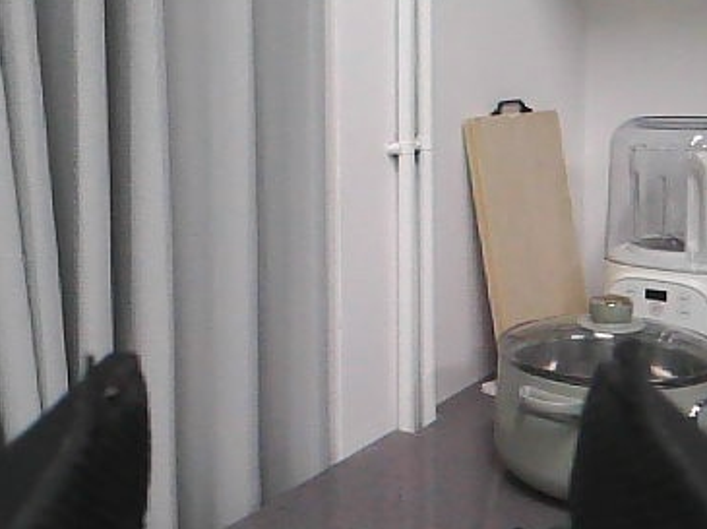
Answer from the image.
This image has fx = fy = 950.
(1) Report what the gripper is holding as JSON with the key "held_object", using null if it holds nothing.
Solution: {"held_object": null}
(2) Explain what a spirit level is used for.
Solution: A spirit level is used to check whether a surface is perfectly horizontal or vertical.
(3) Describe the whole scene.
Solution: A grey curtain hangs on the left, next to a white wall with white vertical pipes. On the right, a dark countertop holds a pale pot with a clear lid, a wooden board leaning on the wall and a white appliance with a clear jug. Two dark gripper fingers show at the bottom of the view.
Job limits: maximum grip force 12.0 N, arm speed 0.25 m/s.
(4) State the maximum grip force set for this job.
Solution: The maximum grip force is 12.0 N.
(5) Order pixel x=365, y=369 and the blender located at x=686, y=219 by distance to the camera: which is closest? Answer in a sentence.
Solution: Pixel x=365, y=369 is closer to the camera.
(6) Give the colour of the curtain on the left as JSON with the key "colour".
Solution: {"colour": "light grey"}
(7) The wooden board located at x=522, y=219 or the pot located at x=539, y=436: which one is nearer the camera? Tell me briefly.
Solution: The pot, by the look of it.
